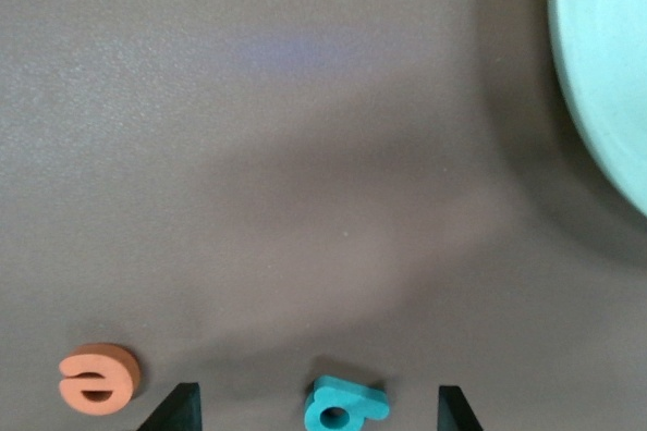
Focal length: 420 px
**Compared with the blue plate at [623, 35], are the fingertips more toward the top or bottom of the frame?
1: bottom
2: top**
1: bottom

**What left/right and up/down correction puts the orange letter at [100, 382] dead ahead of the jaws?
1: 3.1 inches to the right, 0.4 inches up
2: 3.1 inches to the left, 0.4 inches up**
2: 3.1 inches to the left, 0.4 inches up

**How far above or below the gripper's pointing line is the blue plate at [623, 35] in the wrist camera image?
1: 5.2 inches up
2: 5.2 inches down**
1: 5.2 inches up

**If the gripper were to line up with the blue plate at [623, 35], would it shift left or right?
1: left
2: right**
2: right

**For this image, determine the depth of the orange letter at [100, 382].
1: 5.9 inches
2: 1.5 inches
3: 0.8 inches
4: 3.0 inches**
1: 5.9 inches

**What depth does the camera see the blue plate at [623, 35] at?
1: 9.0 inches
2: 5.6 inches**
2: 5.6 inches

